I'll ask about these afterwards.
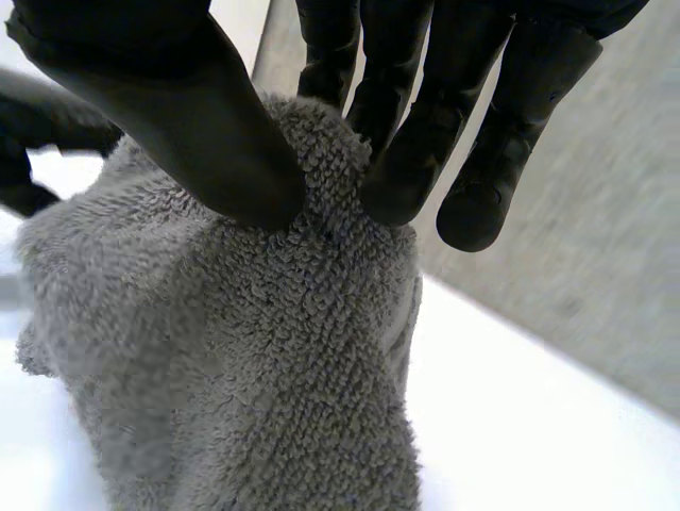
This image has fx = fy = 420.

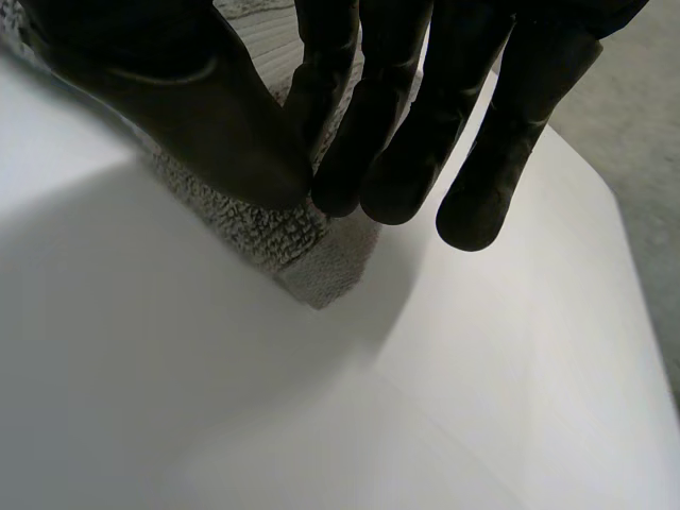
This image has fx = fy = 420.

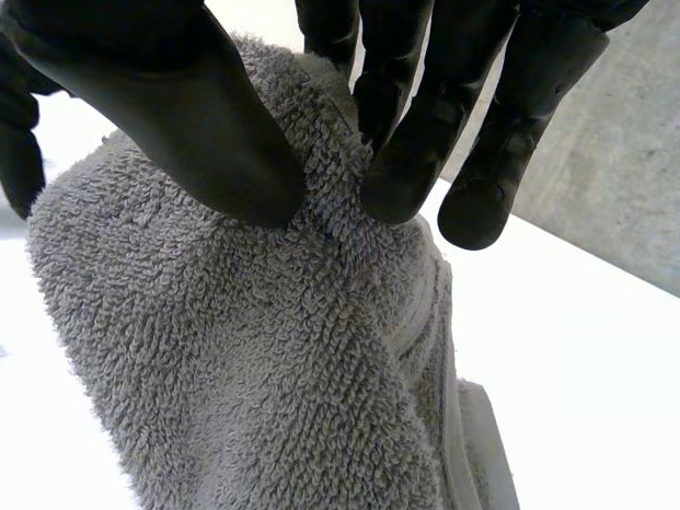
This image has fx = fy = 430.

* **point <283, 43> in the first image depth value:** 89.5 cm
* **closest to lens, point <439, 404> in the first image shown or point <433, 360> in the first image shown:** point <439, 404> in the first image shown
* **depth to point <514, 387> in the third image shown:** 31.7 cm
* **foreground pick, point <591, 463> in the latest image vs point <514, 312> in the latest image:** point <591, 463> in the latest image
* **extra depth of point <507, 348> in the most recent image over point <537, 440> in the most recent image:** 8.2 cm
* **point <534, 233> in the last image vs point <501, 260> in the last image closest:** point <501, 260> in the last image
